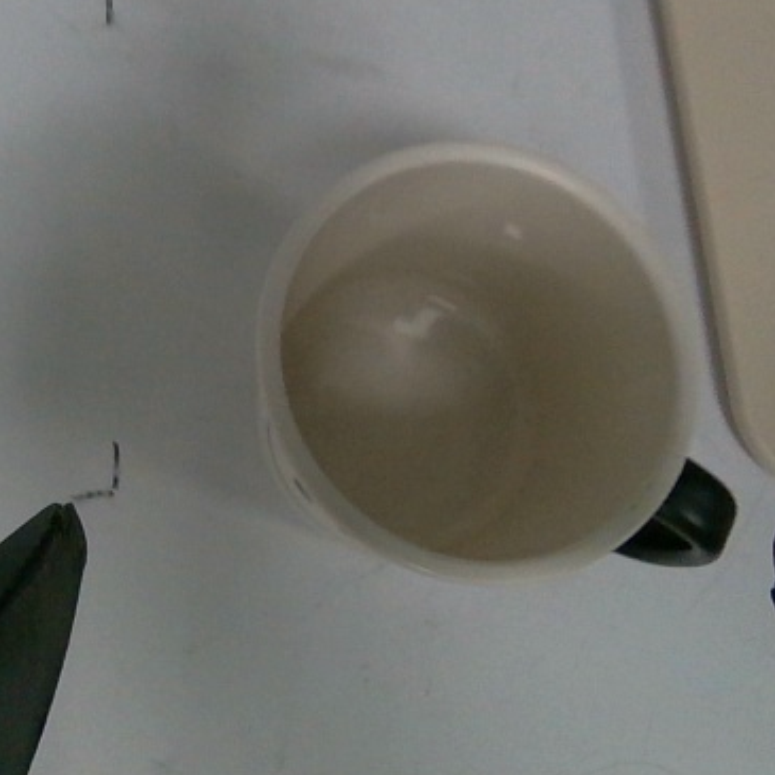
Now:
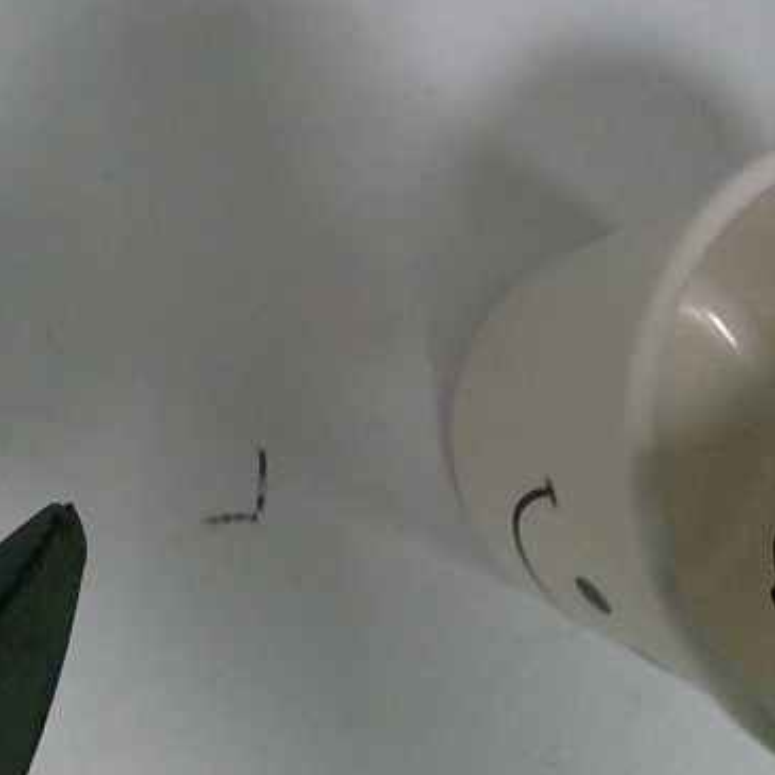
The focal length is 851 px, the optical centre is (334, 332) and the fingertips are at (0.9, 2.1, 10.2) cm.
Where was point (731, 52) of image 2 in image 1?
[475, 121]
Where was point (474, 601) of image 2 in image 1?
[290, 550]
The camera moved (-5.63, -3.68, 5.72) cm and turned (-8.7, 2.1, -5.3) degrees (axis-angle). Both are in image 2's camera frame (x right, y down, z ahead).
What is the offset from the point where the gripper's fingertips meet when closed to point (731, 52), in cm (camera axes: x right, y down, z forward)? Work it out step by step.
Match in image 1: (475, 121)
Lens distortion: small
With the camera's turn undone = (475, 121) rotated by (8.7, -2.1, 5.3) degrees = (475, -7)
Parallax in x = 475 − 731 = -256 px
Pixels from centre = 475 − 334 = 141 px
Depth = (focal length × move right − pixels from centre × move ahead) / parallax = (851 × (-5.63) − 141 × 5.72) / (-256) = (-4791.13 − 806.52) / (-256) = -5597.65 / (-256) = 21.9 cm
Right of the camera = (x − centre x) × depth / focal length = (731 − 334) × 21.9 / 851 = 10.2 cm
Down from the camera = (y − centre y) × depth / focal length = (52 − 332) × 21.9 / 851 = -7.2 cm
Offset = (right, down, depth) − fingertips = (10.2, -7.2, 21.9) − (0.9, 2.1, 10.2) = (9.3, -9.3, 11.7) cm
Between the fingers? no
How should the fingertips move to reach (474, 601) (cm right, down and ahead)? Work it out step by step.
Match in image 1: (290, 550)
Lens distortion: small
With the camera's turn undone = (290, 550) rotated by (8.7, -2.1, 5.3) degrees = (247, 411)
Parallax in x = 247 − 474 = -227 px
Pixels from centre = 247 − 334 = -87 px
Depth = (focal length × move right − pixels from centre × move ahead) / parallax = (851 × (-5.63) − (-87) × 5.72) / (-227) = (-4791.13 − (-497.64)) / (-227) = -4293.49 / (-227) = 18.9 cm
Right of the camera = (x − centre x) × depth / focal length = (474 − 334) × 18.9 / 851 = 3.1 cm
Down from the camera = (y − centre y) × depth / focal length = (601 − 332) × 18.9 / 851 = 6.0 cm
Offset = (right, down, depth) − fingertips = (3.1, 6.0, 18.9) − (0.9, 2.1, 10.2) = (2.2, 3.9, 8.7) cm
Between the fingers? no
